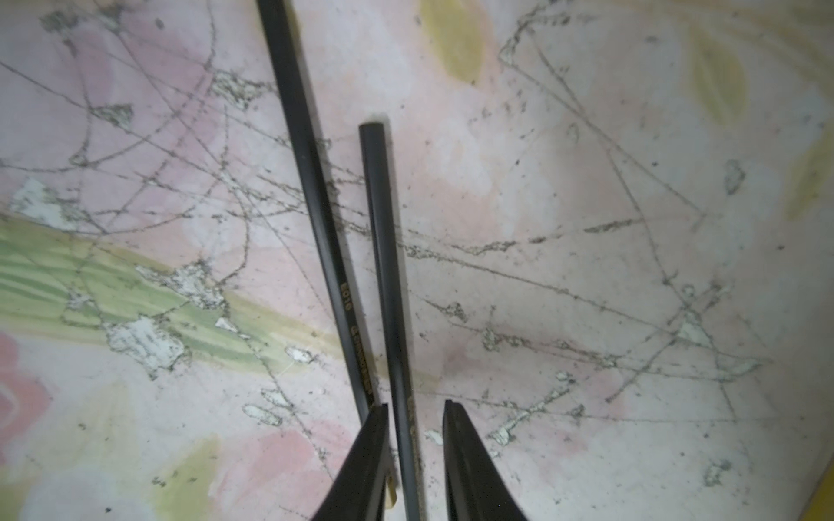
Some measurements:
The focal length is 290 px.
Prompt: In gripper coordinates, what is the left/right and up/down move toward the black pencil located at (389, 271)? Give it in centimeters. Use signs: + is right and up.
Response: -0.9, 4.1

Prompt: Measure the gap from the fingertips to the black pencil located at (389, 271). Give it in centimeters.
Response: 4.6

